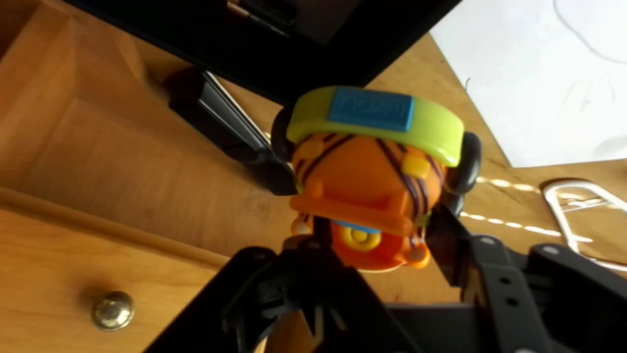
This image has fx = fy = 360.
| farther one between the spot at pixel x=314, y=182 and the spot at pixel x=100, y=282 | the spot at pixel x=100, y=282 |
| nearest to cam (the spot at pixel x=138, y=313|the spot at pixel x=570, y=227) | the spot at pixel x=138, y=313 |
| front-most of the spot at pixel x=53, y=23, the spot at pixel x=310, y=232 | the spot at pixel x=310, y=232 |
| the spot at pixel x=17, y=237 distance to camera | 25.3 cm |
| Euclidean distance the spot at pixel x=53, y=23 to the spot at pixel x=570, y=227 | 54.8 cm |
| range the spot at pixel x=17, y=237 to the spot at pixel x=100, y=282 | 6.3 cm |
